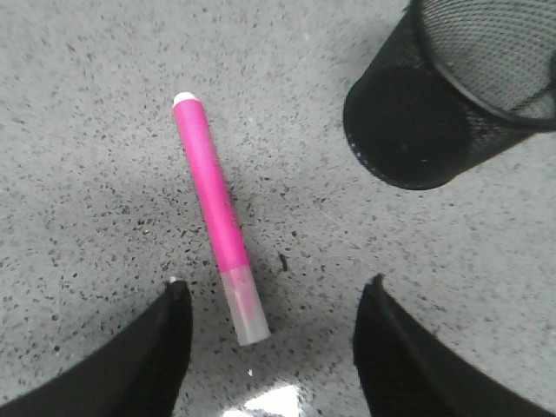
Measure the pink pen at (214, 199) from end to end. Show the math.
Physical size ≈ 13.3 cm
Opposite edges: (184, 92), (255, 342)
Size in pixels = √((255 − 184)² + (342 − 92)²) = 260 px
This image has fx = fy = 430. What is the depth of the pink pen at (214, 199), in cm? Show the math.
Depth = focal length × physical size ÷ size in pixels = 430 × 13.3 ÷ 260 = 22.0 cm
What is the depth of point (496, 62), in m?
0.23
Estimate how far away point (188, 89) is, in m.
0.24
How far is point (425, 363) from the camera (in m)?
0.08
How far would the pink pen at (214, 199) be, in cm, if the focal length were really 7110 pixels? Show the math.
Depth = focal length × physical size ÷ size in pixels = 7110 × 13.3 ÷ 260 = 363.7 cm
